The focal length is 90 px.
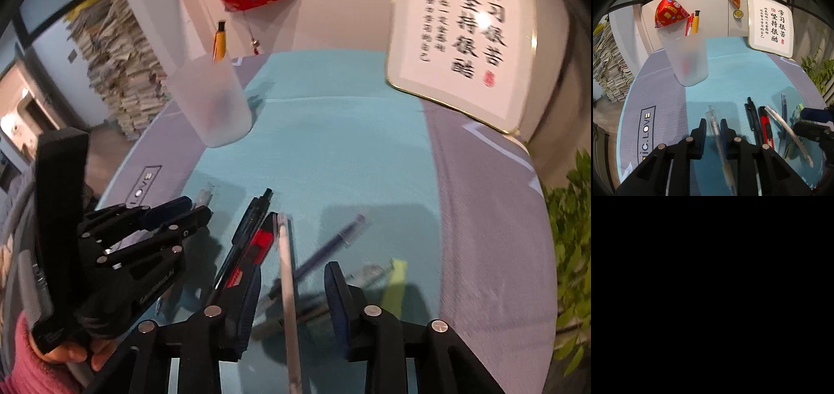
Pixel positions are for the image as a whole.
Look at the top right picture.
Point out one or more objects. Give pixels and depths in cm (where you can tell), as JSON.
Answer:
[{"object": "framed calligraphy board", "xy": [772, 27]}, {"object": "clear pen", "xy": [715, 132]}, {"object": "yellow marker", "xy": [696, 22], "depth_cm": 11.9}, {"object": "frosted cup", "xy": [686, 60], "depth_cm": 12.9}]

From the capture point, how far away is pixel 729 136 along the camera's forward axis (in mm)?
83

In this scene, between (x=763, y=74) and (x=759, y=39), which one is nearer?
(x=763, y=74)

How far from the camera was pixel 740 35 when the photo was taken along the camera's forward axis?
51.0 centimetres

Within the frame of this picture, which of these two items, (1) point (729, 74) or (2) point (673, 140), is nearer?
(2) point (673, 140)

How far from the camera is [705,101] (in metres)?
0.15

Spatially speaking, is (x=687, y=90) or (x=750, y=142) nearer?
(x=750, y=142)

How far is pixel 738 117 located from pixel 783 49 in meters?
0.32

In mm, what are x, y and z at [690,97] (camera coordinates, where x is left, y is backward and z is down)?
(41, -158, -2)

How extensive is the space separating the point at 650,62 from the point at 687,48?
0.24m

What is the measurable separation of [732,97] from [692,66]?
85 mm

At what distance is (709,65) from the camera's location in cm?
20.9

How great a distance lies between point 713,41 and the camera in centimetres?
30.6

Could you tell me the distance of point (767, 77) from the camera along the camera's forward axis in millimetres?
181

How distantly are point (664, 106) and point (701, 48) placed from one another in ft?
0.38

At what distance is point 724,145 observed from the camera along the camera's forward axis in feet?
0.25

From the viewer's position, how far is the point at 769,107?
125 mm

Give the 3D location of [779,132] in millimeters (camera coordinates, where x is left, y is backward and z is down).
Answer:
(-103, -111, 54)
